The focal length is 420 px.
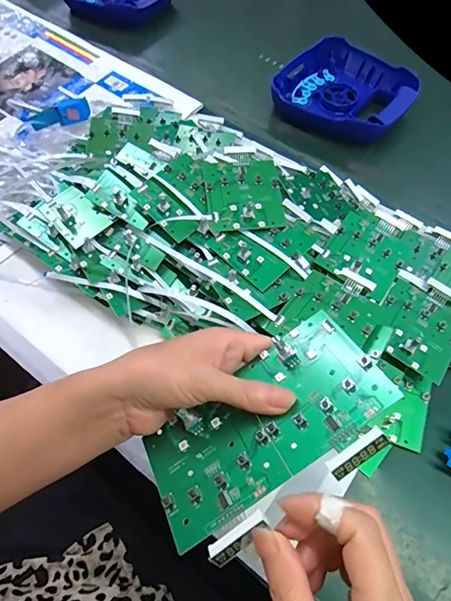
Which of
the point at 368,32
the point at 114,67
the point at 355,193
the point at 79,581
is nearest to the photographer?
the point at 79,581

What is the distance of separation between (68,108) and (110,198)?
0.688 feet

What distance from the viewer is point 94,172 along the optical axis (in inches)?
18.31

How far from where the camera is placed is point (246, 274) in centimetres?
39.3

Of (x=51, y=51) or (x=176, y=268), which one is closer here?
(x=176, y=268)

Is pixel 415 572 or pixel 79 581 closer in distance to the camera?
pixel 415 572

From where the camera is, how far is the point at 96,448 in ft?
0.907

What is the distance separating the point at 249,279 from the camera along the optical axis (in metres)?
0.391

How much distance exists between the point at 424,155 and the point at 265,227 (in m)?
0.323

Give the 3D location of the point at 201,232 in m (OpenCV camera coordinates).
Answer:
(-0.023, -0.067, 0.411)

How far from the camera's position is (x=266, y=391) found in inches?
9.88

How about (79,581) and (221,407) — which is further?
(79,581)

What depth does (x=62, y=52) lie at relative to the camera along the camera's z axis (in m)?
0.673

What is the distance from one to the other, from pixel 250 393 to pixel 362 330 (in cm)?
15.6

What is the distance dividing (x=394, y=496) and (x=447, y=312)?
0.178 metres

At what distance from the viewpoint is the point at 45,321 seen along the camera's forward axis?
43.4 centimetres

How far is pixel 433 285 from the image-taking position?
0.410 metres

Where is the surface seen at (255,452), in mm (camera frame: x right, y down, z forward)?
(18, 89, 245)

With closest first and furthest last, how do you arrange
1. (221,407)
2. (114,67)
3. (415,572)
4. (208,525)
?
(208,525), (221,407), (415,572), (114,67)

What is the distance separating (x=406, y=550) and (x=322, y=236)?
0.962 feet

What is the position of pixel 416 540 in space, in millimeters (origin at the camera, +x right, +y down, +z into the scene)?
(156, 195, 339)

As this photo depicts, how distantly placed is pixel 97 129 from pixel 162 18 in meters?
0.410

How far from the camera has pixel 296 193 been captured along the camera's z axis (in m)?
0.470
